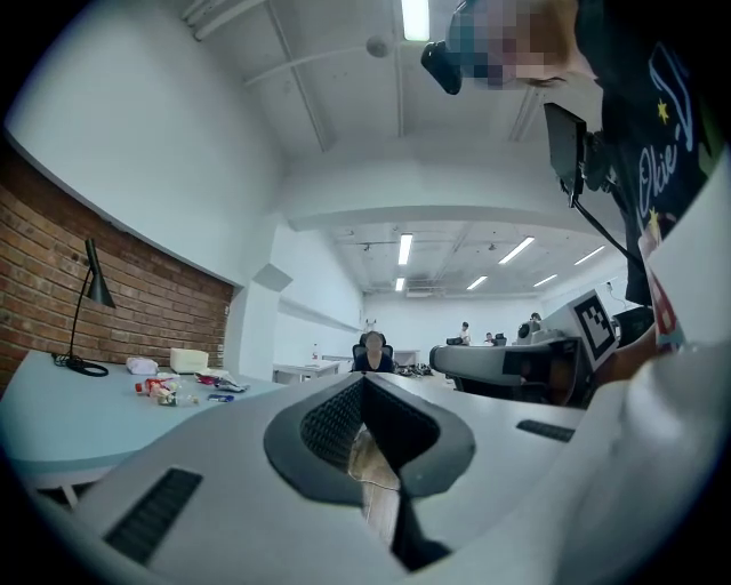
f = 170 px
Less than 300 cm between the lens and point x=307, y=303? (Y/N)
Y

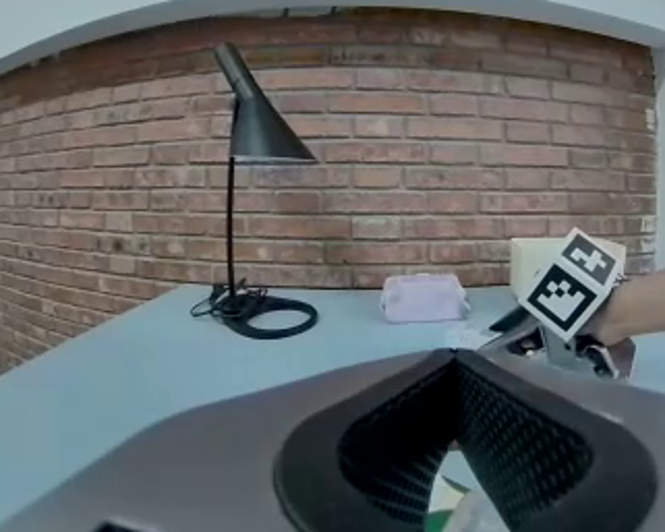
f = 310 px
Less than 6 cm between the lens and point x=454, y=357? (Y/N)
N

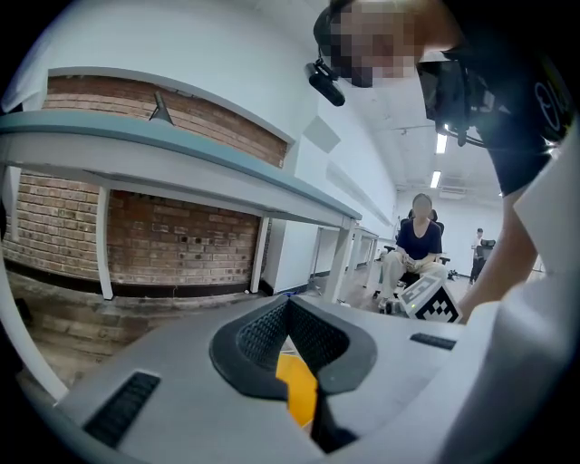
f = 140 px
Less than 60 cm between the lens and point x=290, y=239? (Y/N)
N

